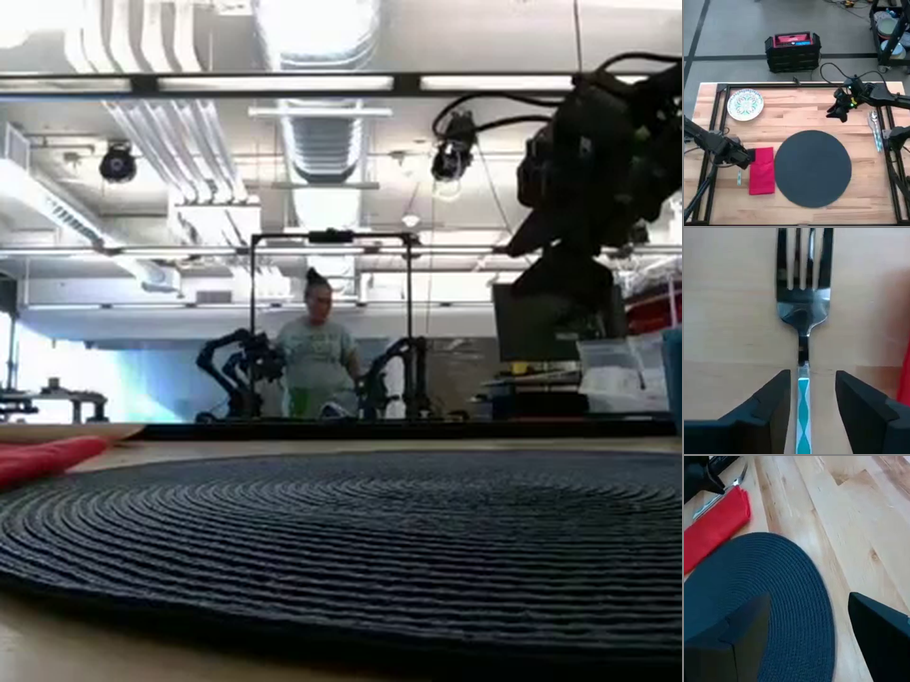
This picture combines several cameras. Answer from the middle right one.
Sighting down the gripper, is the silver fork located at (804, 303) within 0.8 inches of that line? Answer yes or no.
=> no
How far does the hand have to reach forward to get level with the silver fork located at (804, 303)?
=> 0.4 inches
